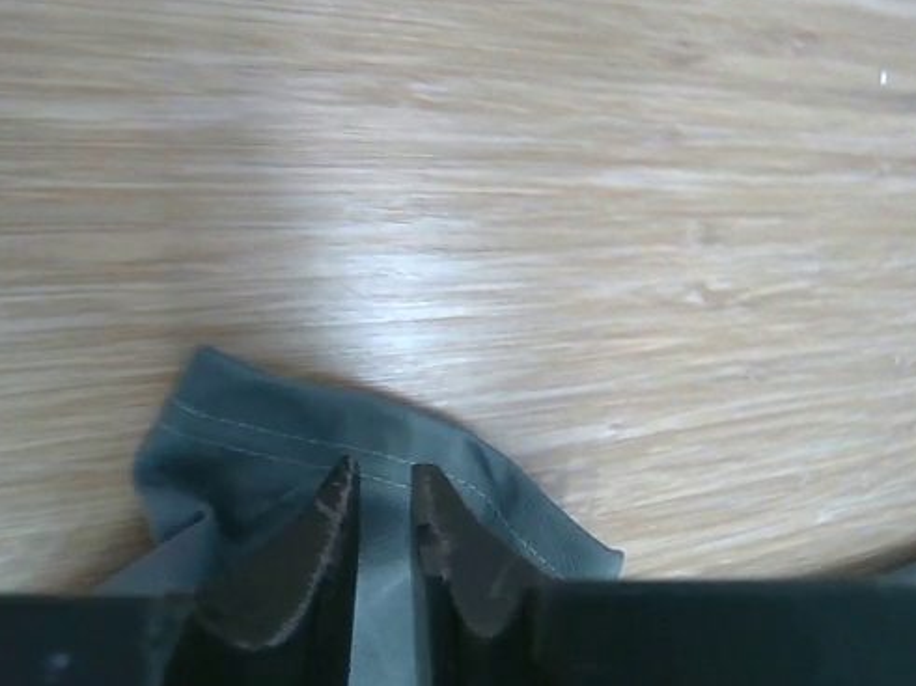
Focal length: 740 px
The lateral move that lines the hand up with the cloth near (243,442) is 29mm to the left.
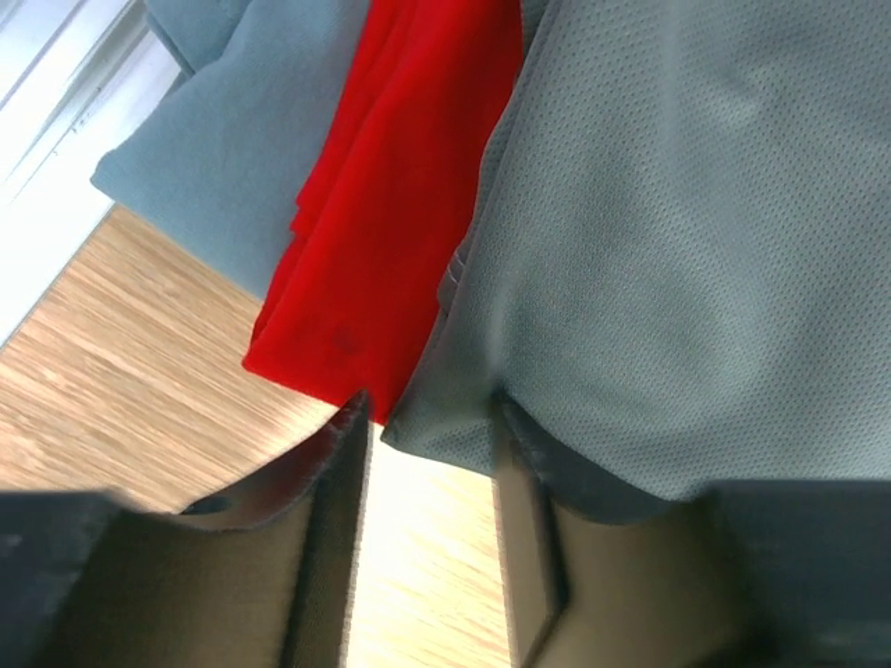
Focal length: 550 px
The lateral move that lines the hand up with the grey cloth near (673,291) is 53mm to the right.
